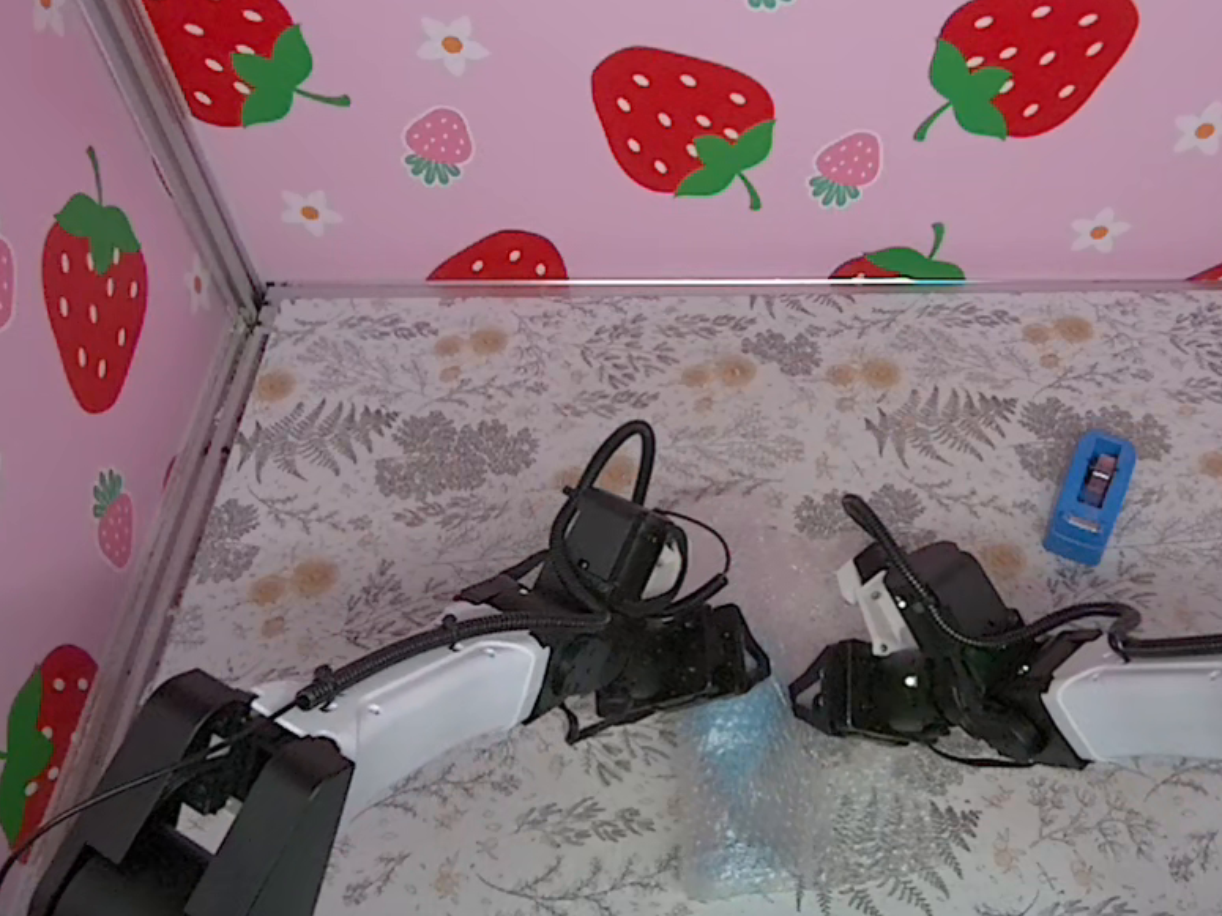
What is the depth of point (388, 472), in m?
1.091
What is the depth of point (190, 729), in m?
0.473
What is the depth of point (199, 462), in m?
1.151
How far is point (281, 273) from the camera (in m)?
1.256
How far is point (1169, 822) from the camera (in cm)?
87.9
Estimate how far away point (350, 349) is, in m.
1.191
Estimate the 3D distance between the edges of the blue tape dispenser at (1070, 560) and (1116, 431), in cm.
12.8
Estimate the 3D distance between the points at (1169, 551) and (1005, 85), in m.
0.459
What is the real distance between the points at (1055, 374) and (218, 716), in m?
0.893
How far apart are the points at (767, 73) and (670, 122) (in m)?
0.108
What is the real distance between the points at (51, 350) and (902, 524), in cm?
73.8
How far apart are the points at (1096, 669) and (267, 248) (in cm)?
96.2
